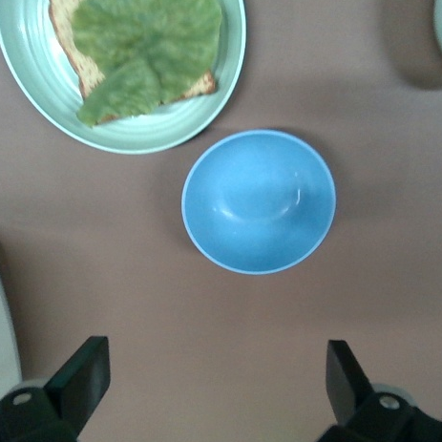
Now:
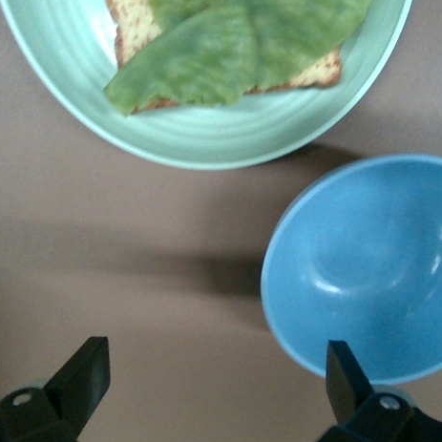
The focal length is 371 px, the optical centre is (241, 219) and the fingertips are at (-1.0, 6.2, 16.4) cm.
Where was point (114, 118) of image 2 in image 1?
[85, 129]
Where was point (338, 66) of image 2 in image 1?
[211, 81]
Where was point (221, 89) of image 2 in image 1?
[141, 106]
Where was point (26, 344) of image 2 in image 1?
[56, 280]
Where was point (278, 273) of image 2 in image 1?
[192, 210]
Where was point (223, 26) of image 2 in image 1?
[135, 72]
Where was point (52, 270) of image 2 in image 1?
[64, 229]
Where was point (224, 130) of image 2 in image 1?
[155, 127]
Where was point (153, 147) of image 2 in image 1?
[113, 144]
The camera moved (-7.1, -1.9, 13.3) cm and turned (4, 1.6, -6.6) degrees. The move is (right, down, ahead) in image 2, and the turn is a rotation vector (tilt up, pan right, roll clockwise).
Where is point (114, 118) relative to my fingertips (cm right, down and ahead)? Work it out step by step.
Same point in image 1: (85, 129)
Lens distortion: small
With the camera's turn undone = (85, 129) rotated by (-4, -1.6, 6.6) degrees = (85, 137)
Disparity in x = 85 - 114 = -29 px
Pixels from centre = 85 - 241 = -156 px
Depth = (focal length * move right - pixels from centre * move ahead) / disparity = (371 * (-7.1) - (-156) * 13.3) / (-29) = (-2634.1 - (-2074.8)) / (-29) = -559.3 / (-29) = 19.3 cm
Right of the camera = (x - centre x) * depth / focal length = (114 - 241) * 19.3 / 371 = -6.6 cm
Down from the camera = (y - centre y) * depth / focal length = (118 - 219) * 19.3 / 371 = -5.3 cm
From the fingertips = (right, down, depth) - fingertips = (-6.6, -5.3, 19.3) - (-1.0, 6.2, 16.4) = (-5.6, -11.5, 2.9) cm
Between the fingers? no
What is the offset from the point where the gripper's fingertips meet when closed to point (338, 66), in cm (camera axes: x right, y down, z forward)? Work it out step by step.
Same point in image 1: (211, 81)
Lens distortion: small
With the camera's turn undone = (211, 81) rotated by (-4, -1.6, 6.6) degrees = (216, 106)
Disparity in x = 216 - 338 = -122 px
Pixels from centre = 216 - 241 = -25 px
Depth = (focal length * move right - pixels from centre * move ahead) / disparity = (371 * (-7.1) - (-25) * 13.3) / (-122) = (-2634.1 - (-332.5)) / (-122) = -2301.6 / (-122) = 18.9 cm
Right of the camera = (x - centre x) * depth / focal length = (338 - 241) * 18.9 / 371 = 4.9 cm
Down from the camera = (y - centre y) * depth / focal length = (66 - 219) * 18.9 / 371 = -7.8 cm
From the fingertips = (right, down, depth) - fingertips = (4.9, -7.8, 18.9) - (-1.0, 6.2, 16.4) = (5.9, -14.0, 2.5) cm
Between the fingers? no
